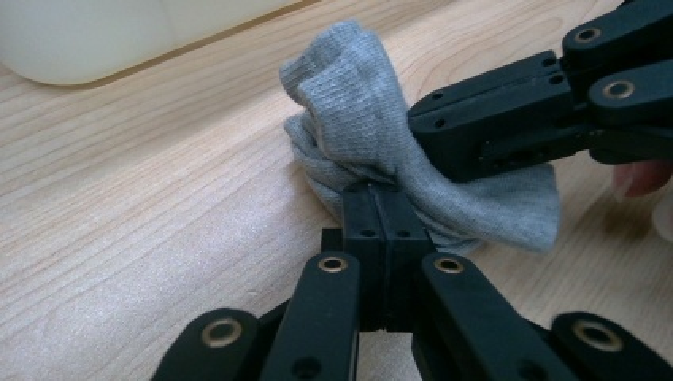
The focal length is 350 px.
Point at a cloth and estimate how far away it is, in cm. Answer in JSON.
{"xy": [354, 142], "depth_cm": 8.2}
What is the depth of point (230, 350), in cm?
4.8
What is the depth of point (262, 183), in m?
0.123
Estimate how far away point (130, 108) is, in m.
0.133
